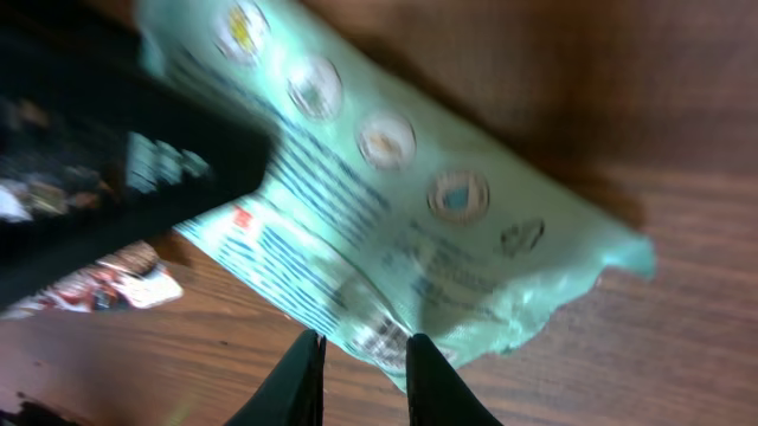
**Does the direction the gripper faces take it within 5 cm of the bag at 404,236?**
yes

**How much approach distance remains between the fingertips and the bag at 404,236?**
1.5 cm

